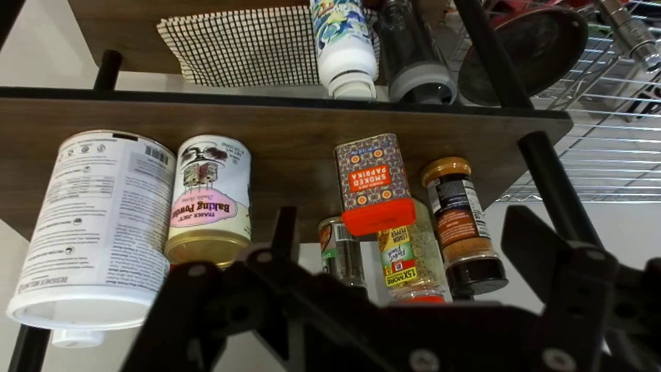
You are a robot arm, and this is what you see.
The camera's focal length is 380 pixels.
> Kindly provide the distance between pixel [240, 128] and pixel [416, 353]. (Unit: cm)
29.7 centimetres.
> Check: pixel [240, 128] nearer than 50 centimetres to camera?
Yep.
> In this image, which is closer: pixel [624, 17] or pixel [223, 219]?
Pixel [223, 219].
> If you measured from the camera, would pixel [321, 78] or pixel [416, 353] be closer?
Pixel [416, 353].
